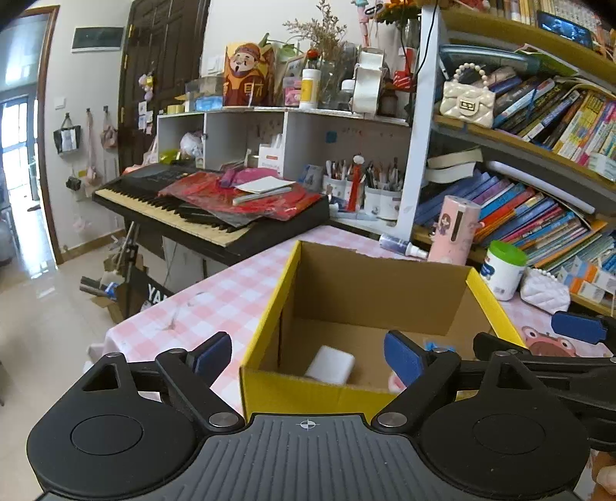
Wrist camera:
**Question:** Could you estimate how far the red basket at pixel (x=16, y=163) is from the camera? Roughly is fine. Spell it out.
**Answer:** not found

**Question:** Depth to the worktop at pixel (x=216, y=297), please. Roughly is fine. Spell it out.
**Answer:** seventeen inches

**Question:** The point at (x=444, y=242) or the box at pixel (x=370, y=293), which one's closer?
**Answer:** the box at pixel (x=370, y=293)

